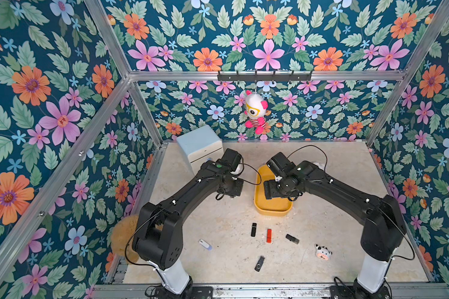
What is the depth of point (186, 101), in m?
1.072
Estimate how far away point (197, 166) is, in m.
1.028
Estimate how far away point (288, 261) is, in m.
0.834
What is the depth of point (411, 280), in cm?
79.0
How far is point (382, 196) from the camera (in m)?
1.015
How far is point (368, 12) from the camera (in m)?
0.782
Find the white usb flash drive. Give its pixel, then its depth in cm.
(203, 242), 87.2 cm
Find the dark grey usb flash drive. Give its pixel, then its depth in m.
(290, 237), 0.886 m
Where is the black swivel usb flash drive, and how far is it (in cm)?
(258, 266), 81.3 cm
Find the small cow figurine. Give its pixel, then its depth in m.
(323, 253), 0.826 m
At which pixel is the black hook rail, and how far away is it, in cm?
(237, 77), 93.6 cm
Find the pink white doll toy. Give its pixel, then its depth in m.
(256, 108), 0.991 m
